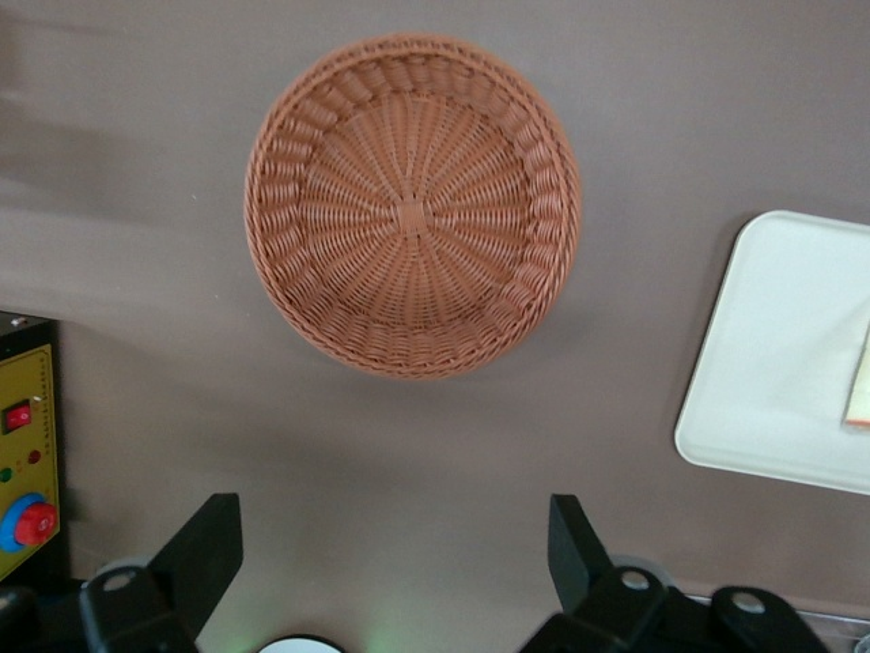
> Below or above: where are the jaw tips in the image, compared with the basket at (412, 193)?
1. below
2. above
1
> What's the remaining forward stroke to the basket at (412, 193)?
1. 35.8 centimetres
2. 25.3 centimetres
1
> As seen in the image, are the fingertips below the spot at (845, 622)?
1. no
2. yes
1
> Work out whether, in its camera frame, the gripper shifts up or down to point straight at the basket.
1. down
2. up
2
